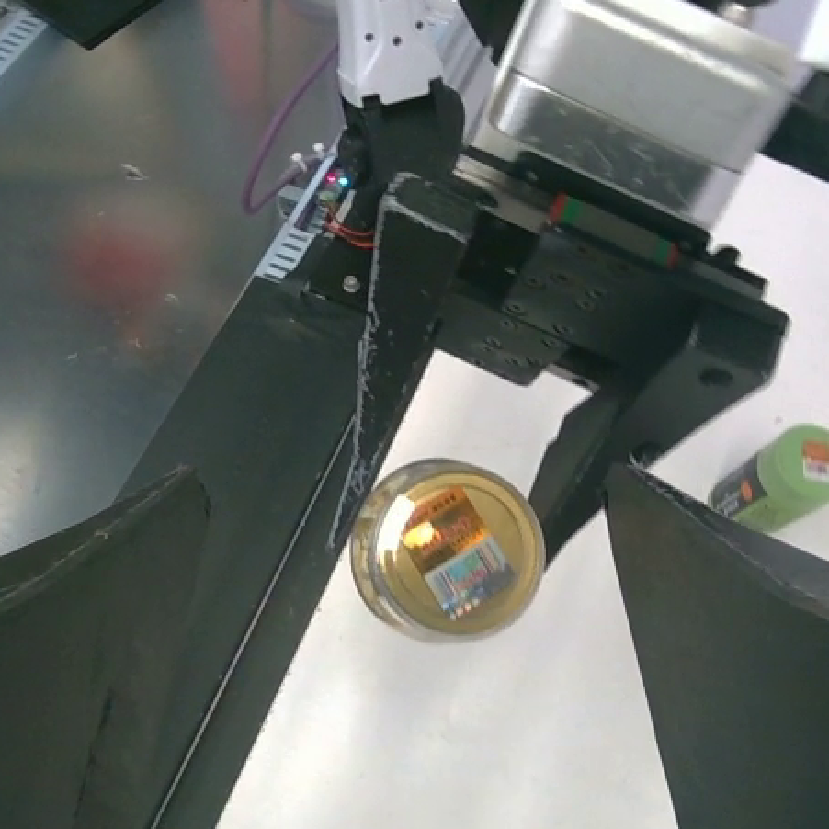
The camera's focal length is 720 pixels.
**Question:** Give the along-axis distance from the fingertip plane to the green bottle at x=804, y=467. Measure in centimeters.
**Answer:** 16

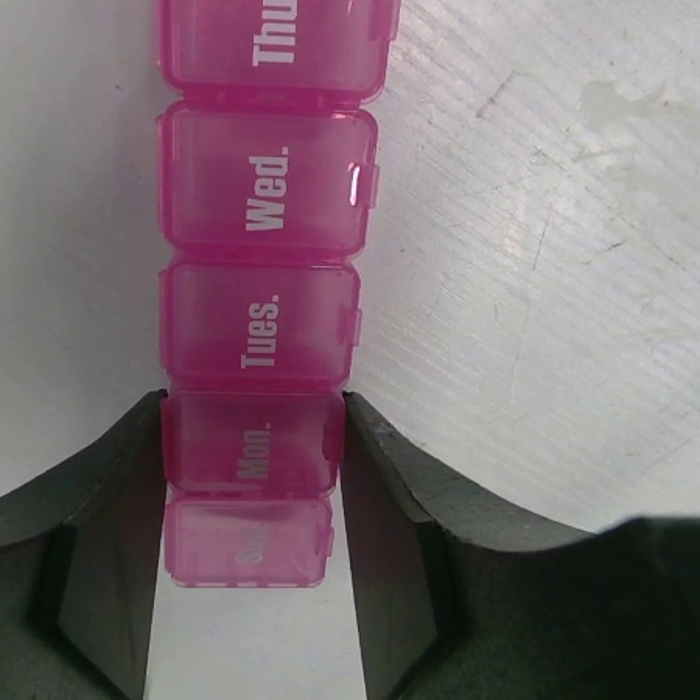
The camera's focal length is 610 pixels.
**Question:** Give the along-axis distance from the fingertip plane to the pink pill organizer at x=276, y=39. Measure in centimeters.
**Answer:** 2

